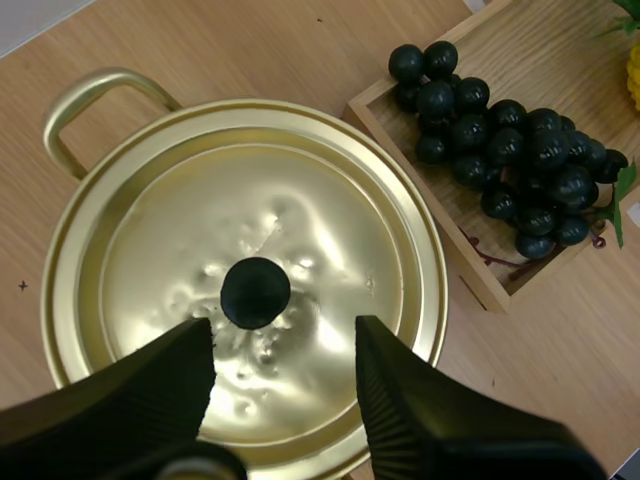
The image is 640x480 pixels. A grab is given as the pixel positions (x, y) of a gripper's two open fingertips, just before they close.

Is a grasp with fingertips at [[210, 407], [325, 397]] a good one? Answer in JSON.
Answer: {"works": false, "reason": "misses"}

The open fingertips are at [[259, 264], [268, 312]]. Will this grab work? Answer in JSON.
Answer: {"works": false, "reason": "too_narrow"}

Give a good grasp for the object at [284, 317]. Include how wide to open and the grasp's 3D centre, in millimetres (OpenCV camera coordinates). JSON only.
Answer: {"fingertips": [[201, 311], [315, 298]], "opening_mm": 47, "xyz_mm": [-28, 28, 162]}

